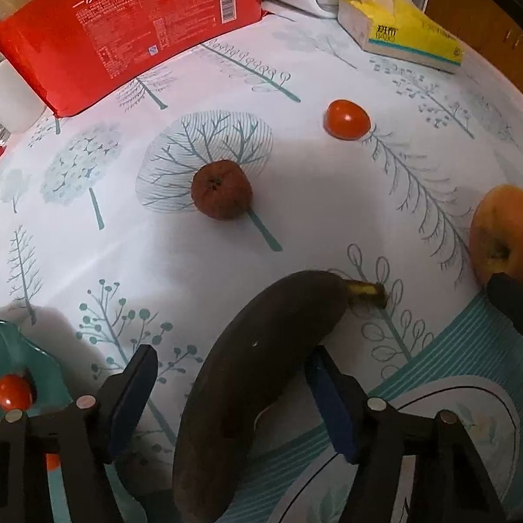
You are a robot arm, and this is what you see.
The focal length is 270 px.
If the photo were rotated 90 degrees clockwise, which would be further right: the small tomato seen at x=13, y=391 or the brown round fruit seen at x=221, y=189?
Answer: The brown round fruit
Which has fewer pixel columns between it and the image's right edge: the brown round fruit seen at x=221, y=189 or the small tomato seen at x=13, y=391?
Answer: The brown round fruit
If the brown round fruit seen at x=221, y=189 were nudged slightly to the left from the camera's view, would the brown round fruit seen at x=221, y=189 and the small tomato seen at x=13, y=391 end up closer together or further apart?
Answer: Closer together
